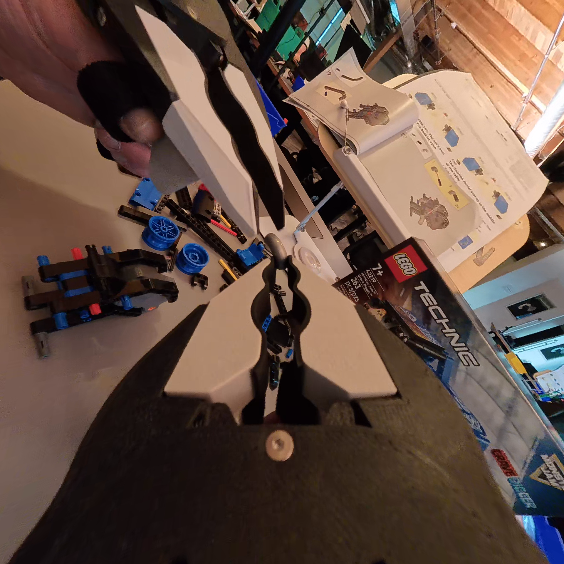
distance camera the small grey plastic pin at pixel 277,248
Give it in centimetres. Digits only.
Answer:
13.5
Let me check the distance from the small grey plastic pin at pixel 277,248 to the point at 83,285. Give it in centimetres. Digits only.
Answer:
12.1
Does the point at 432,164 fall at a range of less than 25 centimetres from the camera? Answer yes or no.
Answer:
no
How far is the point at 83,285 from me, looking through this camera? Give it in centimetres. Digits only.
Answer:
14.5
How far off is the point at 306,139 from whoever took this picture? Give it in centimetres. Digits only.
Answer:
209.2
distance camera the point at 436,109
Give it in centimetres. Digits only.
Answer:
38.9
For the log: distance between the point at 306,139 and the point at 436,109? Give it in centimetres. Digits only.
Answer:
196.3
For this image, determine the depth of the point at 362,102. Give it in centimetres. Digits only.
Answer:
36.4
